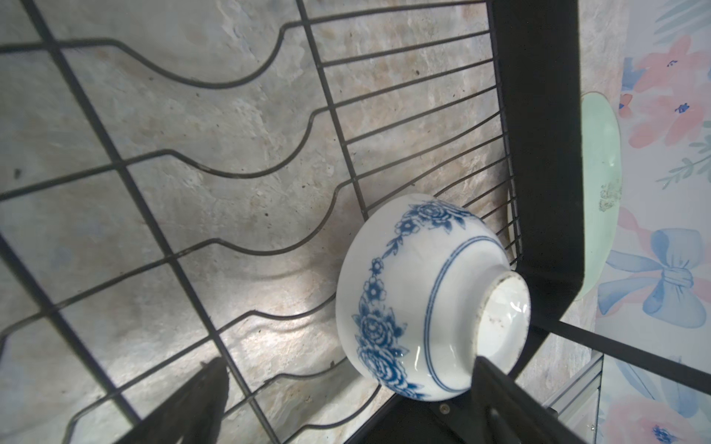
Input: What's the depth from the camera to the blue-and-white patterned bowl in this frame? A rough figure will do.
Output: 11 cm.
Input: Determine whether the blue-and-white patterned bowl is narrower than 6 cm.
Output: No.
